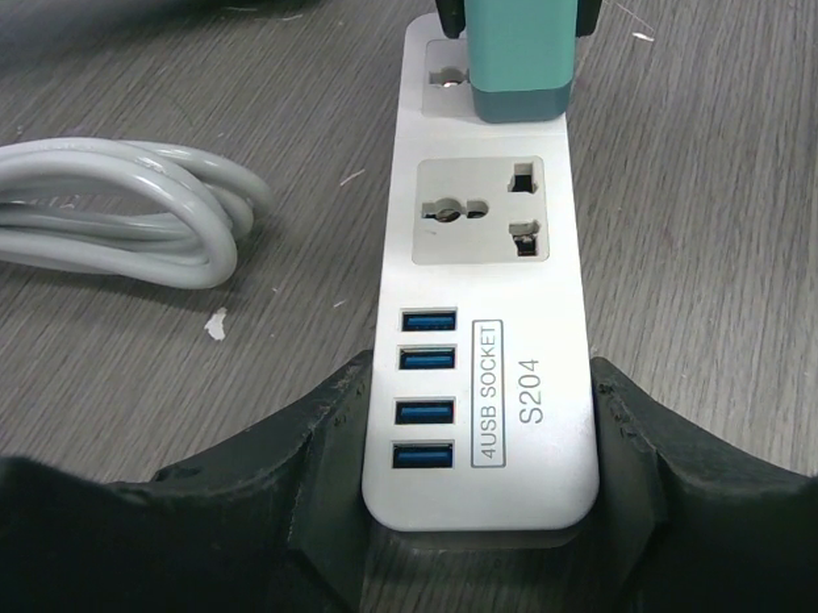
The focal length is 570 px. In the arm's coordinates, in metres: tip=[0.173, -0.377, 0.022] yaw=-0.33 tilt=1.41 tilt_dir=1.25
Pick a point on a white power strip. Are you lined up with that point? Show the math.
White power strip: pixel (481, 429)
Going straight down, the gripper lands at: (482, 369)
Gap right in the picture ~ 0.002 m
Gap up in the picture ~ -0.024 m
Picture right, in the arm's axes = (cos(yaw), sin(yaw)) = (cos(-0.33), sin(-0.33)) = (0.946, -0.324)
Picture up, in the arm's axes = (-sin(yaw), cos(yaw)) = (0.324, 0.946)
Move = gap right * picture right + gap up * picture up = 0.002 * (0.946, -0.324) + (-0.024) * (0.324, 0.946) = (-0.006, -0.023) m
Goal = tip + move = (0.173, -0.377) + (-0.006, -0.023) = (0.167, -0.400) m
Distance to move = sqrt((-0.006)**2 + (-0.023)**2) = 0.024 m
Lined up (within 0.02 m)? 0.024 >= 0.02, so no
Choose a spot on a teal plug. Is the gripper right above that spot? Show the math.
Teal plug: pixel (521, 13)
Going straight down, the gripper lands at: (482, 369)
Gap right in the picture ~ 0.014 m
Gap up in the picture ~ 0.063 m
Picture right, in the arm's axes = (cos(yaw), sin(yaw)) = (cos(-0.33), sin(-0.33)) = (0.946, -0.324)
Picture up, in the arm's axes = (-sin(yaw), cos(yaw)) = (0.324, 0.946)
Move = gap right * picture right + gap up * picture up = 0.014 * (0.946, -0.324) + 0.063 * (0.324, 0.946) = (0.034, 0.055) m
Goal = tip + move = (0.173, -0.377) + (0.034, 0.055) = (0.207, -0.322) m
Distance to move = sqrt(0.034**2 + 0.055**2) = 0.065 m
Lined up (within 0.02 m)? 0.065 >= 0.02, so no
